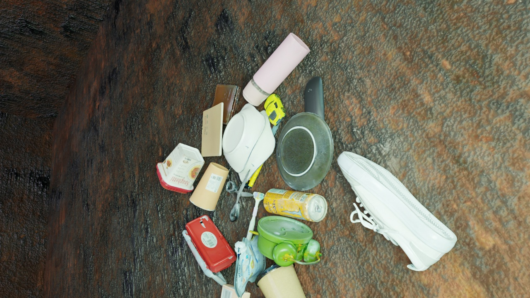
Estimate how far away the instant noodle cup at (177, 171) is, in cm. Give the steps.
Edges: (188, 145), (169, 190)
Real size across the view ≈ 15.2 cm
Apparent size = sqrt((188 - 169)^2 + (190 - 145)^2) = 49 px
Focal length ≈ 380 px
Depth = focal length * real size / apparent size = 380 * 15.2 / 49 = 117.9 cm
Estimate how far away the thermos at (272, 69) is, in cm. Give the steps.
Edges: (301, 40), (247, 102)
Real size across the view ≈ 20.8 cm
Apparent size = sqrt((301 - 247)^2 + (102 - 40)^2) = 82 px
Depth = focal length * real size / apparent size = 380 * 20.8 / 82 = 96.4 cm
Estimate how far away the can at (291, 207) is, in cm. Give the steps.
Edges: (263, 199), (327, 210)
Real size across the view ≈ 14.1 cm
Apparent size = sqrt((327 - 263)^2 + (210 - 199)^2) = 65 px
Depth = focal length * real size / apparent size = 380 * 14.1 / 65 = 82.4 cm
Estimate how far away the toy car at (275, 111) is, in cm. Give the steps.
Edges: (269, 95), (280, 121)
Real size across the view ≈ 7.0 cm
Apparent size = sqrt((280 - 269)^2 + (121 - 95)^2) = 28 px
Depth = focal length * real size / apparent size = 380 * 7.0 / 28 = 95.0 cm
